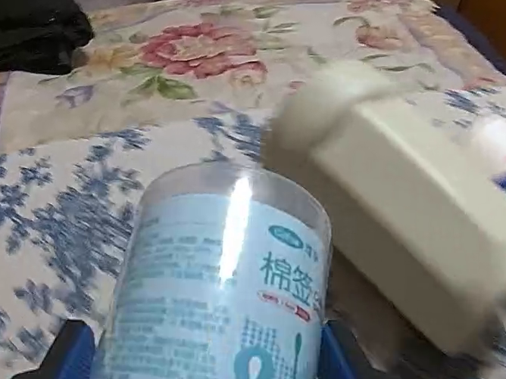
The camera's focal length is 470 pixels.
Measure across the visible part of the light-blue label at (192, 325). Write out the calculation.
True size ~ 4.6 cm
Opposite edges: (113, 311), (318, 349)
Size in the image = sqrt((318 - 113)**2 + (349 - 311)**2) = 208 px
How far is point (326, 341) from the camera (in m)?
0.10
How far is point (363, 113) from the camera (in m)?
0.20
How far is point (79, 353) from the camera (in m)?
0.09
